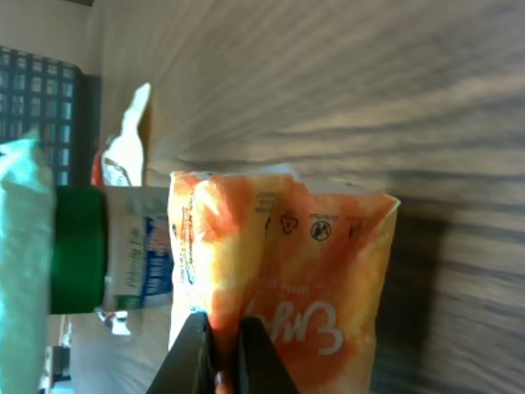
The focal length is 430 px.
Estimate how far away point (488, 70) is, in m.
0.10
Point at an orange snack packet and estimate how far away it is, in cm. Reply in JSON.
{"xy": [283, 248], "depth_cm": 9.6}
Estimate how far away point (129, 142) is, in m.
0.39
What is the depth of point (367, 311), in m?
0.10
